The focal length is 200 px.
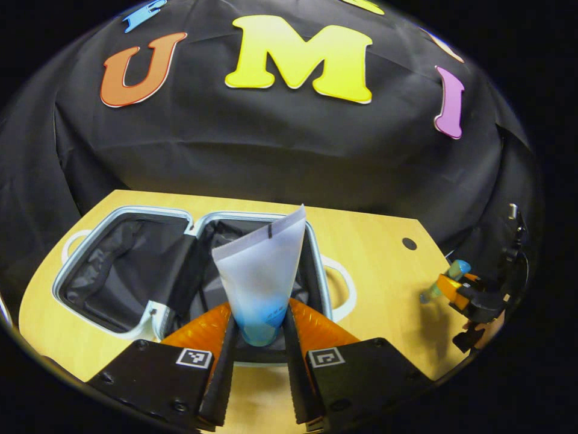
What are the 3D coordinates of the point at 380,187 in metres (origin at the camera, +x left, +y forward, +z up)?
(-0.264, 0.500, 0.094)

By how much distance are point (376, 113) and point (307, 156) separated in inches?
8.72

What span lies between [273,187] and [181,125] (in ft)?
1.01

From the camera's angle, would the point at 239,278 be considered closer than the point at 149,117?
Yes

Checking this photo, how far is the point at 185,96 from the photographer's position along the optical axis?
0.33m

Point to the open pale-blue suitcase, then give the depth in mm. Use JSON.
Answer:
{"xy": [121, 225], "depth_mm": 294}

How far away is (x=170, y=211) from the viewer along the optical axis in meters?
0.34

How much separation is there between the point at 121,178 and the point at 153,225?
349 mm

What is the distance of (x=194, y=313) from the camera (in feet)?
0.73

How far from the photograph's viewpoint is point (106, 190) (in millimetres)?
459

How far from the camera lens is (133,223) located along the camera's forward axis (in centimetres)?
30.9

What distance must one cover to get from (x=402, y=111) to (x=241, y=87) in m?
0.40

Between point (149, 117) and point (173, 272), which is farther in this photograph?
point (149, 117)

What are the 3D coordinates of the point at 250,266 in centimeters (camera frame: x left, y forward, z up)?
(1.6, 7.6, -2.4)

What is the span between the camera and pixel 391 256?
0.42 meters

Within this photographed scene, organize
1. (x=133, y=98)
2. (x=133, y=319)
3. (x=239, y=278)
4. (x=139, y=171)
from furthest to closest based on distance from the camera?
(x=139, y=171) → (x=133, y=98) → (x=133, y=319) → (x=239, y=278)

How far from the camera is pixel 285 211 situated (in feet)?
1.65

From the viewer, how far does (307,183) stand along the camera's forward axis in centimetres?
49.2
